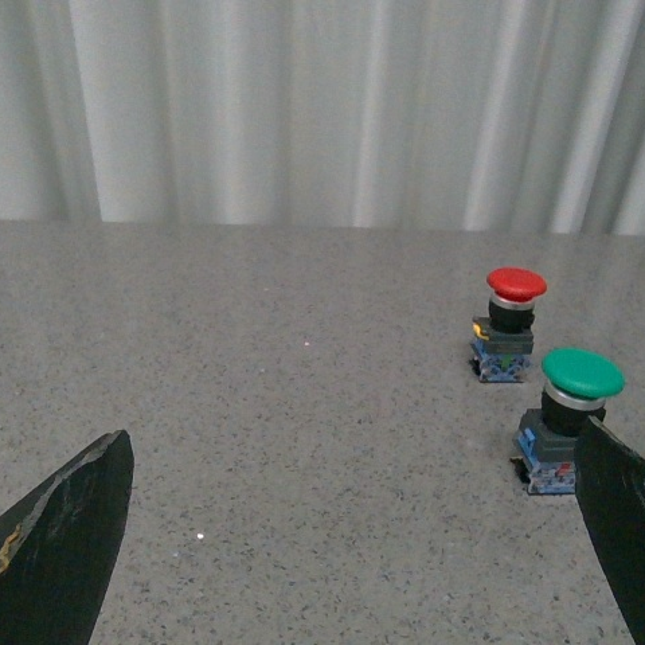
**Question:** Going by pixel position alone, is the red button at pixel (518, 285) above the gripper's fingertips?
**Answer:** Yes.

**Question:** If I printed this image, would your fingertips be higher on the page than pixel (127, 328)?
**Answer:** No.

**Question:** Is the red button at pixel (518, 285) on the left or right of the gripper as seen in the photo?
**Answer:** Confirmed: right.

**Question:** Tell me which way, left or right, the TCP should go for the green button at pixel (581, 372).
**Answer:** Should be right.

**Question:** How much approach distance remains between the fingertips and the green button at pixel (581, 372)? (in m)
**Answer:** 0.144 metres in the pointing direction.

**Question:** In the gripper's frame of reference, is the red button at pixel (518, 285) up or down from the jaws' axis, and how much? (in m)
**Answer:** Move 0.081 metres down.

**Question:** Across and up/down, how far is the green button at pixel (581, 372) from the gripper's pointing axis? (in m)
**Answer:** It's 0.135 metres right and 0.083 metres down.

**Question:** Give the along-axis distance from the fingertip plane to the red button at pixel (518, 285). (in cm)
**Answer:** Around 24.2 centimetres forward.

